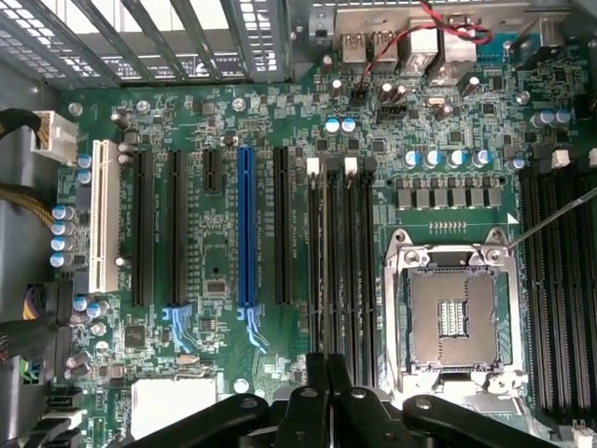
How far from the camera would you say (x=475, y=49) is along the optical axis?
7.55 inches

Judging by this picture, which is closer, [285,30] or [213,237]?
[285,30]

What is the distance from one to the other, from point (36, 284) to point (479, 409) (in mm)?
248

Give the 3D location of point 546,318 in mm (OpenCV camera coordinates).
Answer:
(141, 51, 206)

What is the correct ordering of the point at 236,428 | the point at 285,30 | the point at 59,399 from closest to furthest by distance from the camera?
the point at 236,428, the point at 285,30, the point at 59,399

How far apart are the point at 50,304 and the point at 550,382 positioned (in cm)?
27.8

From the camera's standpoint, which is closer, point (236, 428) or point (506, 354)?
point (236, 428)

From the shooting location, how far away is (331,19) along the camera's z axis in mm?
193

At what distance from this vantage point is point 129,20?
16.4cm

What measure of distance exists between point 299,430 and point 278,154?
15.5cm

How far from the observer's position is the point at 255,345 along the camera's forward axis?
21.1cm

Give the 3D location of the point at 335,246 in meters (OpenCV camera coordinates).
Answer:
(0.022, 0.011, 0.211)

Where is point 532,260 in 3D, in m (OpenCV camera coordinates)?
(0.133, 0.018, 0.206)

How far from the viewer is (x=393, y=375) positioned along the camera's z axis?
205 millimetres

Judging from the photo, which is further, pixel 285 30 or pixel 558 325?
pixel 558 325

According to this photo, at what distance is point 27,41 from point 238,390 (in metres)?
0.210

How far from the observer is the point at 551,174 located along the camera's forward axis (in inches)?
7.90

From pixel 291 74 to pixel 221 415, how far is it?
18.8cm

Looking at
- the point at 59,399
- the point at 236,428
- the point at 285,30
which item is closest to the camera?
the point at 236,428

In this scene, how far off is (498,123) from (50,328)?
0.853ft

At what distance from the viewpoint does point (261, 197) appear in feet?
0.713

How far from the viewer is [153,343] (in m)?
0.212

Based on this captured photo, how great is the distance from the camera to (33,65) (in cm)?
19.7
